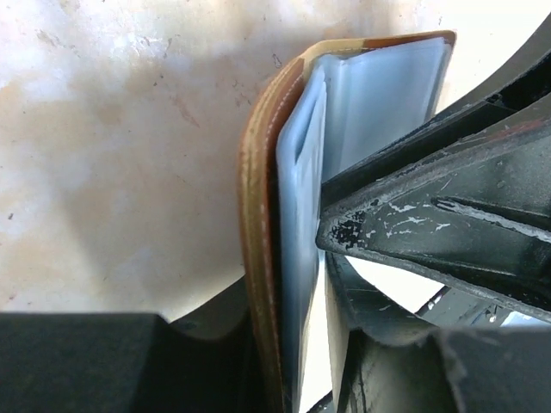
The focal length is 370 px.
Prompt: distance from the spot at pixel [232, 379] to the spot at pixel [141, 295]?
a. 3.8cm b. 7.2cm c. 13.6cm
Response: b. 7.2cm

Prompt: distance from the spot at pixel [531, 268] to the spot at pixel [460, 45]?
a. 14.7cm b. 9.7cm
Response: a. 14.7cm

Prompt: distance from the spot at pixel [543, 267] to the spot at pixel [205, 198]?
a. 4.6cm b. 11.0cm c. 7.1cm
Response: b. 11.0cm

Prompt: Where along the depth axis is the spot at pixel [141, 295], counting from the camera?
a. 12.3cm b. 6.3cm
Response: a. 12.3cm

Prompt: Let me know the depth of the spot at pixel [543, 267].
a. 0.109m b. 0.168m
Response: a. 0.109m

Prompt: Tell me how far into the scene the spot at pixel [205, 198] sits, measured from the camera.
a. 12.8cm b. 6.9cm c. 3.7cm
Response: a. 12.8cm

